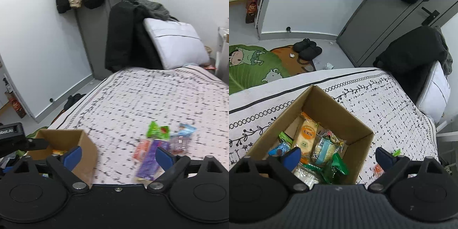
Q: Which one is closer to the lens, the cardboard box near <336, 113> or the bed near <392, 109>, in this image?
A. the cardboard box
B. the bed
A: A. the cardboard box
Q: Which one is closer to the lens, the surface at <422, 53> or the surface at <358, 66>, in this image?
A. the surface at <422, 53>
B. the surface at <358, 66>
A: A. the surface at <422, 53>
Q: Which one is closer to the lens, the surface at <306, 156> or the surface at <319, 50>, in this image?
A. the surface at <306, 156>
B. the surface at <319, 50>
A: A. the surface at <306, 156>
